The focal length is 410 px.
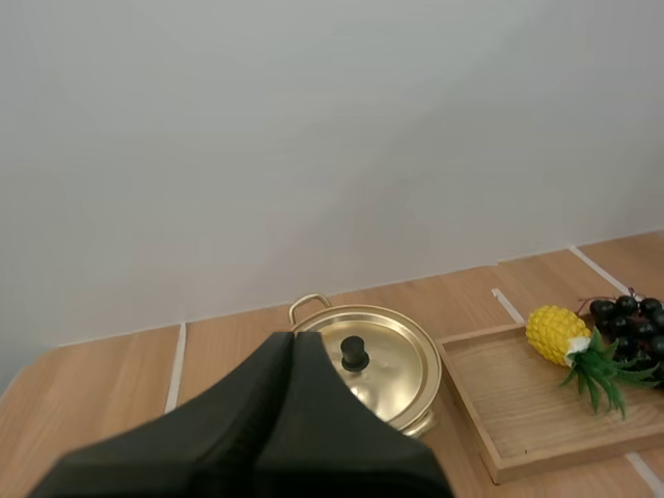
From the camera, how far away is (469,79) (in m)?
0.472

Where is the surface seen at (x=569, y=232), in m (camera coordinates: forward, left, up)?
(0.632, -0.362, 0.024)

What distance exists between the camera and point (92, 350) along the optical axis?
0.559 m

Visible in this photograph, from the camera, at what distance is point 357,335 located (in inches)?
17.17

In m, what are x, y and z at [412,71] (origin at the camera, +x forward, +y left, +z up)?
(0.455, -0.083, 0.201)

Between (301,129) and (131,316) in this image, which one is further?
(131,316)

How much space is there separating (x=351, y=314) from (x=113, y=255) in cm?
31.3

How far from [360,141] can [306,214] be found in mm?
116

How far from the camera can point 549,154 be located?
1.798 feet

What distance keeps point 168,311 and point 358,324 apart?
290 mm

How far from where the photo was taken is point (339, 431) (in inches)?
2.46

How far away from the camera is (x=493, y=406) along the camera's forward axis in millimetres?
419

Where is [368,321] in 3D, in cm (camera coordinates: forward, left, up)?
(46.0, -3.4, -8.3)

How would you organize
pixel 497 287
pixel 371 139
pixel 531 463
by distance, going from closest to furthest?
pixel 531 463
pixel 371 139
pixel 497 287

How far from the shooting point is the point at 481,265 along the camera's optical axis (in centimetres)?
63.4

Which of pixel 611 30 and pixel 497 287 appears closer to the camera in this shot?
pixel 611 30

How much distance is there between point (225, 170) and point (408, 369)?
0.998ft

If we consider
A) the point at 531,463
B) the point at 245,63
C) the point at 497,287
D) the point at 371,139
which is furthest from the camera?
the point at 497,287

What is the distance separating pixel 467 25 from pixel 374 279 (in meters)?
0.350

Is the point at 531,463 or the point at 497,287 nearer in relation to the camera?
the point at 531,463

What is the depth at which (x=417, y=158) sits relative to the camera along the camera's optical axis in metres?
0.516

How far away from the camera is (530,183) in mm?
568

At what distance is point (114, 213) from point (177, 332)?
0.190m
